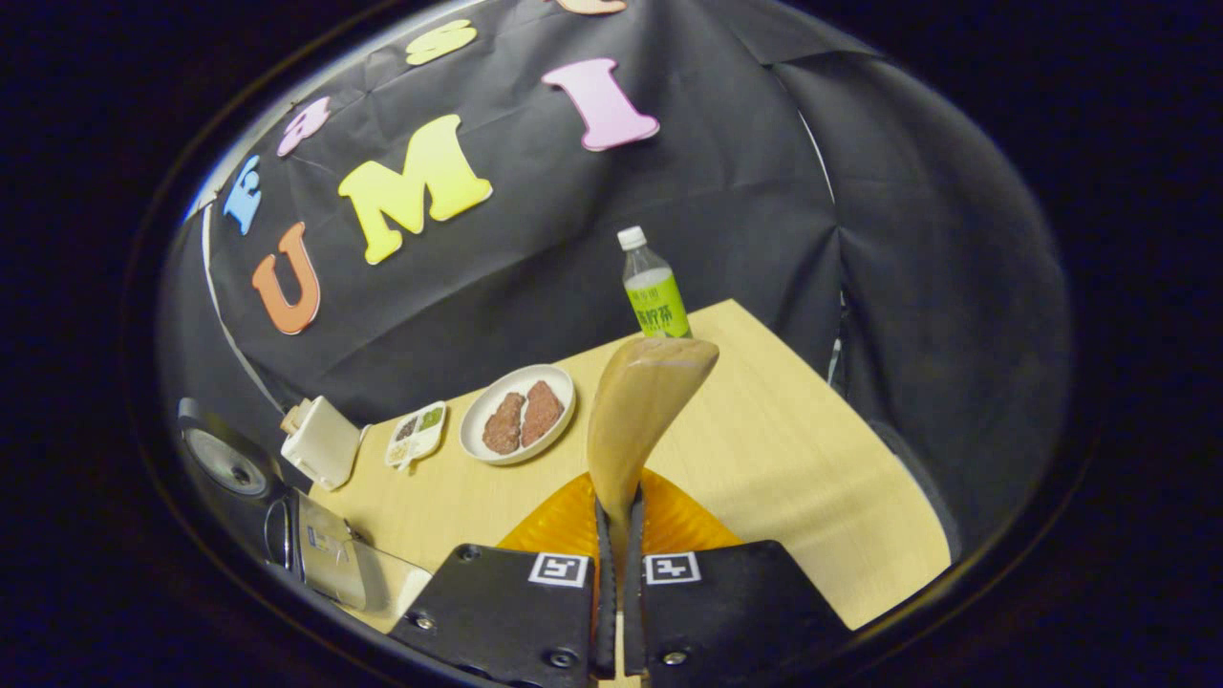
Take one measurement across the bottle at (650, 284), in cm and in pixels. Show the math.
Physical size: about 5.8 cm
Opposite edges: (626, 294), (674, 276)
Size in pixels = sqrt((674 - 626)^2 + (294 - 276)^2) = 51 px
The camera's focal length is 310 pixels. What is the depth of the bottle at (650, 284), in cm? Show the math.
Depth = focal length * physical size / size in pixels = 310 * 5.8 / 51 = 35.3 cm
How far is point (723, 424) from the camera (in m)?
0.303
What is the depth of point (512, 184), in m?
0.490
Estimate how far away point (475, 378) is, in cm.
66.9
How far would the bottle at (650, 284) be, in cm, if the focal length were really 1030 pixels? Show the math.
Depth = focal length * physical size / size in pixels = 1030 * 5.8 / 51 = 117.1 cm
